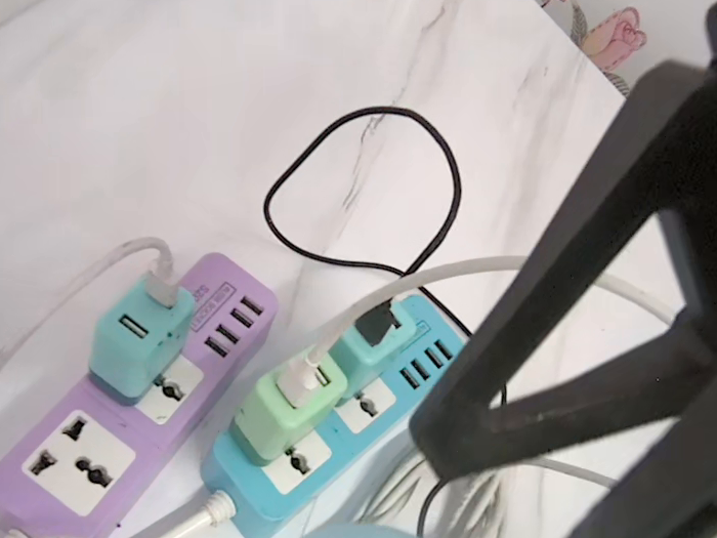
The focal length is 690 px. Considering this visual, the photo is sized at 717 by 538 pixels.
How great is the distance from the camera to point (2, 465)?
0.277 m

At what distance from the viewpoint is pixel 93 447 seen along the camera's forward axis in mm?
294

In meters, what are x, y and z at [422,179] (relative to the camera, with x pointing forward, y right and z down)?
(0.511, 0.047, -0.058)

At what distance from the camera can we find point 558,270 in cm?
11.9

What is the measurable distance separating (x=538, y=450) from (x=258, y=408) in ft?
0.573

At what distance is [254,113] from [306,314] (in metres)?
0.152

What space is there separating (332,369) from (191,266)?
0.136 metres

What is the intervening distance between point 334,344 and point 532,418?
0.187 meters

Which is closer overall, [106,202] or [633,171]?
[633,171]

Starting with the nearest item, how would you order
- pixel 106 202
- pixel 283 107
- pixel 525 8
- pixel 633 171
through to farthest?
pixel 633 171
pixel 106 202
pixel 283 107
pixel 525 8

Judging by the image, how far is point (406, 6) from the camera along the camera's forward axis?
2.062ft

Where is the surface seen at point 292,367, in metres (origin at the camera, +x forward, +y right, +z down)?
(0.282, -0.027, 0.039)

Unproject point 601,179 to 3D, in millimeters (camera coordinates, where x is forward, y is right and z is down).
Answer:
(122, 42, -14)

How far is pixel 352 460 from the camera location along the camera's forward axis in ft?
1.102

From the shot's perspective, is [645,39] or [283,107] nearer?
[283,107]

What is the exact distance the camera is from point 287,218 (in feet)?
1.460

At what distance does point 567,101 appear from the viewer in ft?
2.107

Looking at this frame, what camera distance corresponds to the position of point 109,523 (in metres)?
0.286

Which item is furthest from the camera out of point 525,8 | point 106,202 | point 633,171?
point 525,8

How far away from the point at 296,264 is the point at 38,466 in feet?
0.623

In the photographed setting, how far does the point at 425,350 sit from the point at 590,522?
0.302 meters

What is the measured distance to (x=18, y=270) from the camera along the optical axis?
36.1 centimetres
